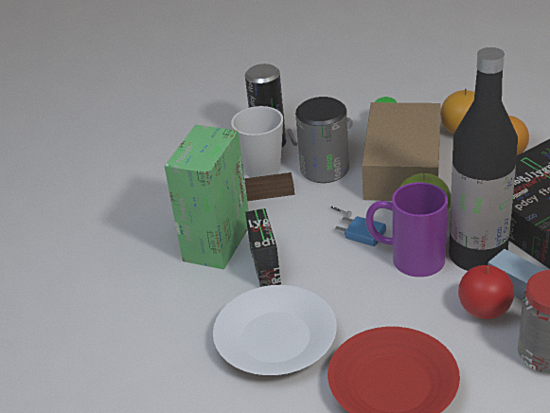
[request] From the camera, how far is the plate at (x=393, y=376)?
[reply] 1.10 m
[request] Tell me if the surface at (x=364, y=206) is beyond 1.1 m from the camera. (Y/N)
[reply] Y
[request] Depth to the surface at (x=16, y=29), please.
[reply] 1.89 m
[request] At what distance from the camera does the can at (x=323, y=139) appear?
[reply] 1.35 m
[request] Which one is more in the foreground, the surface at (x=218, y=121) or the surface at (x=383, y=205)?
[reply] the surface at (x=383, y=205)
